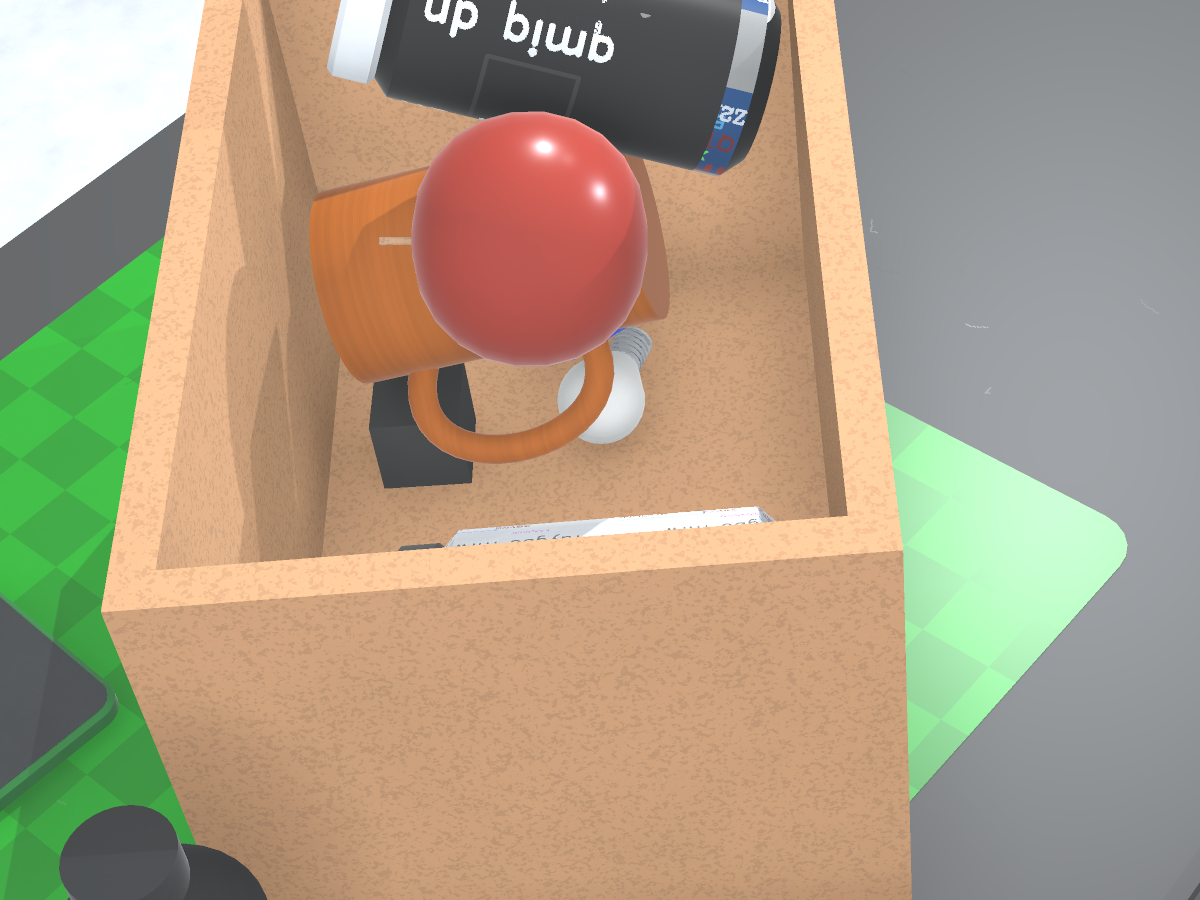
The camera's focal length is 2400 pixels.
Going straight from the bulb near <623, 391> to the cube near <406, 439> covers 7.7 cm.
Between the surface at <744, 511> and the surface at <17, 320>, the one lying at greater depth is the surface at <17, 320>.
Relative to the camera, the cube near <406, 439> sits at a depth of 83.0 cm.
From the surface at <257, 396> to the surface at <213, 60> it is 10.6 cm.
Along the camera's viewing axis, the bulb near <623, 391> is 83.2 cm out.
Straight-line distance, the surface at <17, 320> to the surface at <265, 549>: 24.5 cm.
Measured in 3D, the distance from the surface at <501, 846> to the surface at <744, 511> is 12.4 cm.
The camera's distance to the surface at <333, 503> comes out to 84.6 cm.
